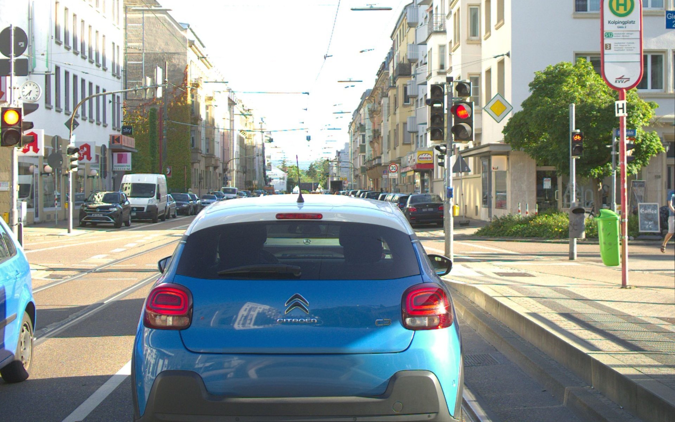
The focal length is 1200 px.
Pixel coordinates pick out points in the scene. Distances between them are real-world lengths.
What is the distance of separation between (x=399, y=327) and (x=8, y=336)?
3865 mm

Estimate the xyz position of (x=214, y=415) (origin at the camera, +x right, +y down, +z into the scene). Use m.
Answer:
(-0.57, 0.99, 5.72)

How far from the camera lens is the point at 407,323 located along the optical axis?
583 cm

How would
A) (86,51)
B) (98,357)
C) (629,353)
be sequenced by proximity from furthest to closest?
(86,51), (98,357), (629,353)

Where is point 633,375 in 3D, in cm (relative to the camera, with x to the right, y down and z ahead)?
(195, 109, 786)

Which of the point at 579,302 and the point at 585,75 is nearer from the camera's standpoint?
the point at 579,302

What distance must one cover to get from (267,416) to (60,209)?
50559 mm

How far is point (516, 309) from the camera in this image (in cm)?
1232

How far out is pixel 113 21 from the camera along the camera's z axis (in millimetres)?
68502

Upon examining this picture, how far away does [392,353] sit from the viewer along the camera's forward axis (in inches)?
227

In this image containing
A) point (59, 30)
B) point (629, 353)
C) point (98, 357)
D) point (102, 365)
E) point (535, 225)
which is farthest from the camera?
point (59, 30)

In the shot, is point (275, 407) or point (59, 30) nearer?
point (275, 407)

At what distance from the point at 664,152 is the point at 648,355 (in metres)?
32.6

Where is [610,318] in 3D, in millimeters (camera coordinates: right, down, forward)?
(2612, 1053, 11426)

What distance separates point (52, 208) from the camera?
53.1 meters

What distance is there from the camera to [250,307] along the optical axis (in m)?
5.81

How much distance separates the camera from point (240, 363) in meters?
5.72

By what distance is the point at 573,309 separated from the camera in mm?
12204

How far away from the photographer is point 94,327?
1338cm

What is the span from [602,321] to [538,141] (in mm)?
30779

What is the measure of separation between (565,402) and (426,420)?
3.16 meters

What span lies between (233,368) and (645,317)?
23.2 feet

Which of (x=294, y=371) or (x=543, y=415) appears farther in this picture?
(x=543, y=415)
